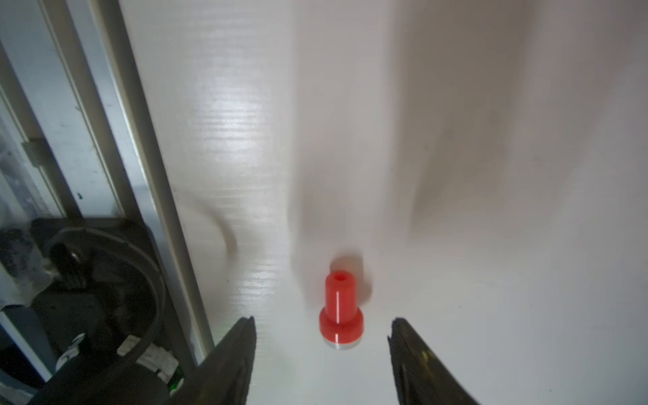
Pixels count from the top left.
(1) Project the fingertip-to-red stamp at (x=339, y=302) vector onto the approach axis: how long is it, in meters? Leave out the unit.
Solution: 0.024
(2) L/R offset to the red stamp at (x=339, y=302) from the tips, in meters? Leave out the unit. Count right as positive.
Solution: 0.009
